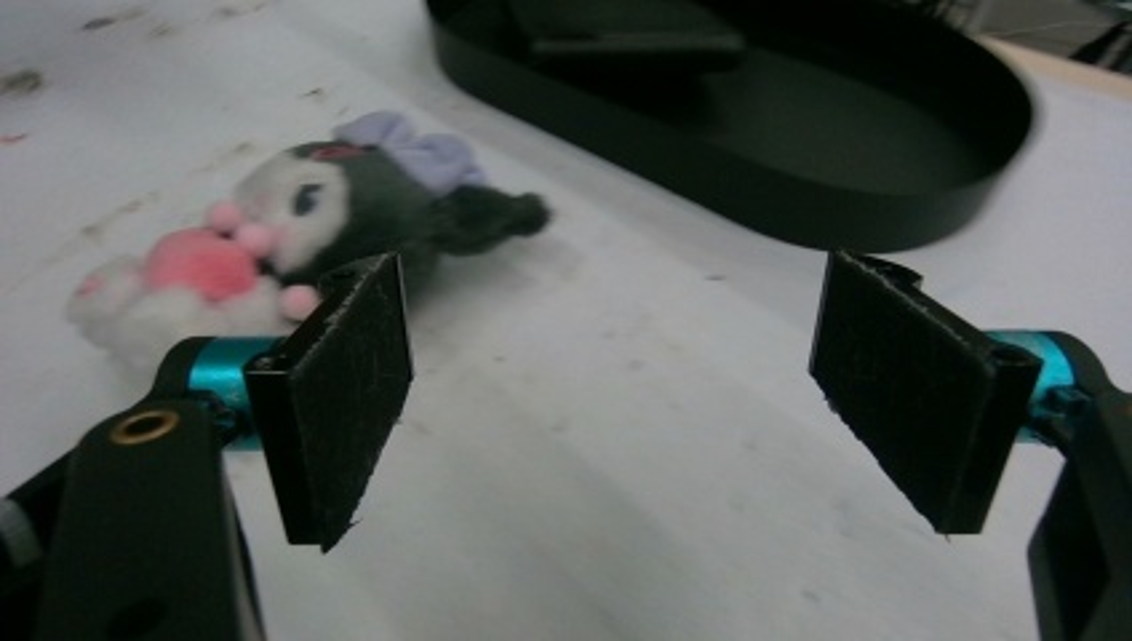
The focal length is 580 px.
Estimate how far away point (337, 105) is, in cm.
28.5
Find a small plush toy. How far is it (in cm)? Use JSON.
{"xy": [364, 193], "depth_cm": 17.0}
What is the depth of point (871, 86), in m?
0.290
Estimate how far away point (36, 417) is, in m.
0.180
